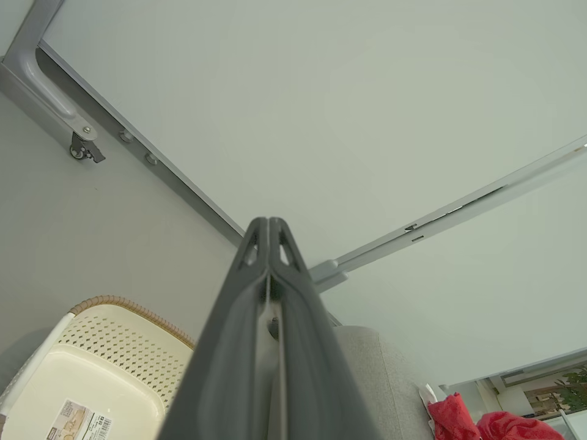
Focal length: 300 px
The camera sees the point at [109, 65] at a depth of 60 centimeters.
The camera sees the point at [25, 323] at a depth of 40 centimeters.
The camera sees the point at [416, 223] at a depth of 89 centimeters.
